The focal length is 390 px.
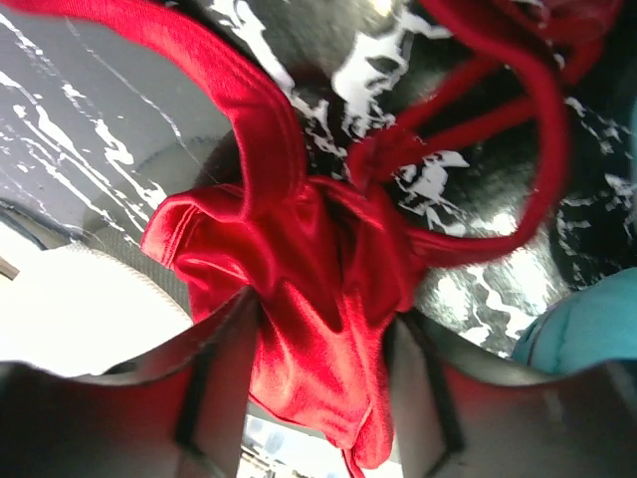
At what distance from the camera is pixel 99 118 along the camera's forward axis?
166mm

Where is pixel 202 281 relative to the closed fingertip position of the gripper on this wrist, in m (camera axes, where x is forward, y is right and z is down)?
(0.011, -0.048, -0.004)

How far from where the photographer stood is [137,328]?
10.53 inches

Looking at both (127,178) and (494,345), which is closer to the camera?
(494,345)

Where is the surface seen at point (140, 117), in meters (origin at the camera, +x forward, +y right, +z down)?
(0.152, -0.072, -0.050)

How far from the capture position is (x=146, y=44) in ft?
0.393

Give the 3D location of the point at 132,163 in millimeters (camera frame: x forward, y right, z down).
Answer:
(183, -89, -37)

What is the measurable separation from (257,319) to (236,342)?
0.099 feet

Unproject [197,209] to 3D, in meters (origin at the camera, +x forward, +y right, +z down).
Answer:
(0.150, -0.048, -0.013)

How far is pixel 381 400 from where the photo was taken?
0.130m

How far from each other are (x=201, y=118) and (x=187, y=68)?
0.073 ft

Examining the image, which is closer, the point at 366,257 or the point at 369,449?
the point at 366,257

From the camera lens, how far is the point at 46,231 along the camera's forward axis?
1.087 ft

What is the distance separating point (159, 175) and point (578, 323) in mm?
170

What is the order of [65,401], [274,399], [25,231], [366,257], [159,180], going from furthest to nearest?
[25,231]
[159,180]
[274,399]
[366,257]
[65,401]

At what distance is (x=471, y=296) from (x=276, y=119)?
9.6 cm

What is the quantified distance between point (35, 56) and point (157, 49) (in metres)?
0.073

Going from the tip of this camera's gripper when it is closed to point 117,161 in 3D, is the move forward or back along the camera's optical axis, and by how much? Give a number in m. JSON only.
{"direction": "forward", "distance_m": 0.038}

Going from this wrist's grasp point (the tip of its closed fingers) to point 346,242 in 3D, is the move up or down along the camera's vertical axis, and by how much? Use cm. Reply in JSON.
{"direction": "up", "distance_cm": 2.0}

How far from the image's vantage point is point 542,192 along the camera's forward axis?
10.1 centimetres

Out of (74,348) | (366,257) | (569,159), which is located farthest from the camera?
(74,348)

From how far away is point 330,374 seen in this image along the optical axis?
13.5cm

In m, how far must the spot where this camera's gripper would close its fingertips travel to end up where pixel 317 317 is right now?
0.027

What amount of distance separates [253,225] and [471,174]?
7.0cm

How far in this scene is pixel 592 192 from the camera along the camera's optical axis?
0.096m

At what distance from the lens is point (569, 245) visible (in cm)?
11.0
